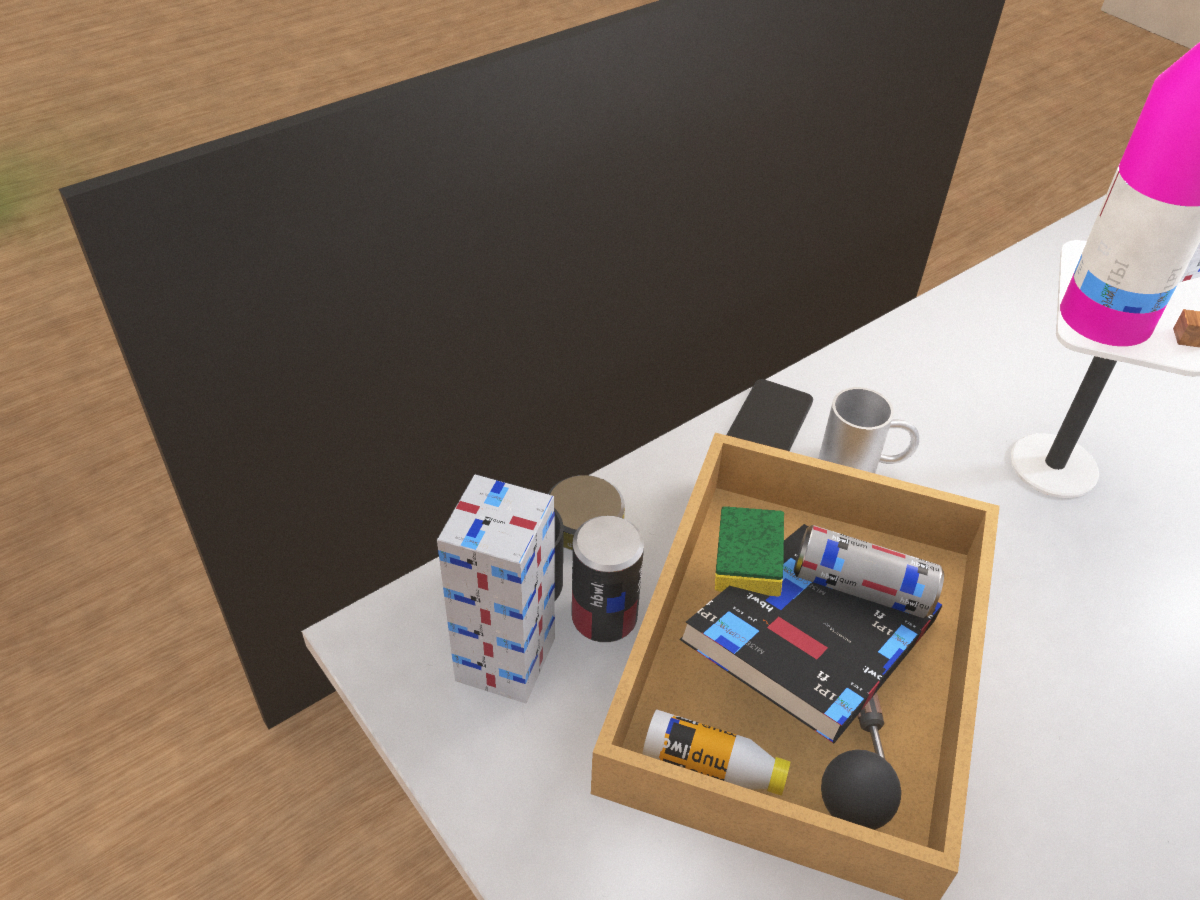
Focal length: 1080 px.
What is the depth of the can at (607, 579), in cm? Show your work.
Actual size ≈ 6.3 cm
Edges: (572, 579), (640, 579)
Apparent size = 640 - 572 = 68 px
Distance = focal length × actual size / apparent size = 1080 × 6.3 / 68 = 100.1 cm
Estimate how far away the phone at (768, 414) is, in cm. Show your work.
Actual size ≈ 7.4 cm
Edges: (743, 403), (799, 429)
Apparent size = √((799 - 743)² + (429 - 403)²) = 62 px
Distance = focal length × actual size / apparent size = 1080 × 7.4 / 62 = 128.9 cm
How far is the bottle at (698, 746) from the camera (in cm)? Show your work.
Actual size ≈ 12.4 cm
Edges: (648, 731), (786, 775)
Apparent size = √((786 - 648)² + (775 - 731)²) = 145 px
Distance = focal length × actual size / apparent size = 1080 × 12.4 / 145 = 92.4 cm
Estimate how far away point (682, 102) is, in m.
1.471
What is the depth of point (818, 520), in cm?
117.7
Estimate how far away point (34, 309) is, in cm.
245.6
